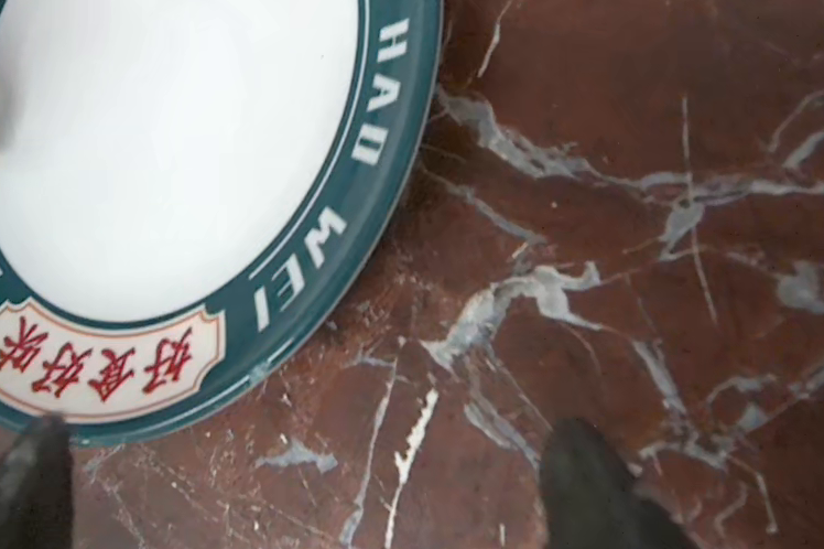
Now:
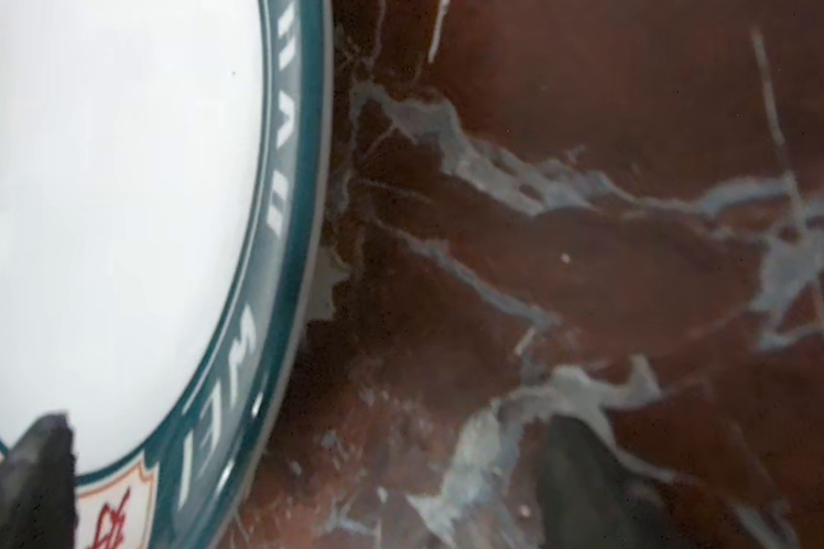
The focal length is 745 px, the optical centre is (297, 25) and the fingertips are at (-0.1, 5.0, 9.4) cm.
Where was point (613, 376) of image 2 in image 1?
[573, 272]
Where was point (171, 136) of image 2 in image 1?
[261, 87]
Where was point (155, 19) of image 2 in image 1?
[258, 1]
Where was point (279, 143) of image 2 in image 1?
[372, 107]
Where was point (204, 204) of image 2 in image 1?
[285, 139]
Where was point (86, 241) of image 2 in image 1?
[160, 153]
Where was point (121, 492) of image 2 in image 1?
[182, 330]
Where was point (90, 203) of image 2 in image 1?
[168, 125]
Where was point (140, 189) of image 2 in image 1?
[223, 121]
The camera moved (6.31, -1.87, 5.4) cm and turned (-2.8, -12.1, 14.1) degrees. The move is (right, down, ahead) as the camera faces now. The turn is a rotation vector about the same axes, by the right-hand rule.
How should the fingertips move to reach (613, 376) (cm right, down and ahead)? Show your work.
Match in image 1: (573, 272)
Lens distortion: small
Corrected for the turn = (573, 272) rotated by (2.8, 12.1, -14.1) degrees = (819, 157)
Parallax in y = 157 − 376 = -219 px
Pixels from centre = 157 − 25 = 132 px
Depth = (focal length × move down − pixels from centre × move ahead) ÷ parallax = (745 × (-1.87) − 132 × 5.4) ÷ (-219) = (-1393.15 − 712.8) ÷ (-219) = -2105.95 ÷ (-219) = 9.6 cm
Right of the camera ≈ 4.1 cm
Down from the camera ≈ 4.2 cm
From the fingertips = (right, down, depth) − fingertips = (4.1, 4.2, 9.6) − (-0.1, 5.0, 9.4) = (4.2, -0.8, 0.2) cm
Between the fingers? maybe
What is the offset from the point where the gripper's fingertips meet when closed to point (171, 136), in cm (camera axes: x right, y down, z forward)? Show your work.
Match in image 1: (261, 87)
Lens distortion: small
Corrected for the turn = (261, 87) rotated by (2.8, 12.1, -14.1) degrees = (430, 39)
Parallax in x = 430 − 171 = 259 px
Pixels from centre = 430 − 297 = 133 px
Depth = (focal length × move right − pixels from centre × move ahead) ÷ parallax = (745 × 6.31 − 133 × 5.4) ÷ 259 = (4700.95 − 718.2) ÷ 259 = 3982.75 ÷ 259 = 15.4 cm
Right of the camera ≈ -2.6 cm
Down from the camera ≈ 2.1 cm
From the fingertips = (right, down, depth) − fingertips = (-2.6, 2.1, 15.4) − (-0.1, 5.0, 9.4) = (-2.5, -2.9, 6.0) cm
Between the fingers? no
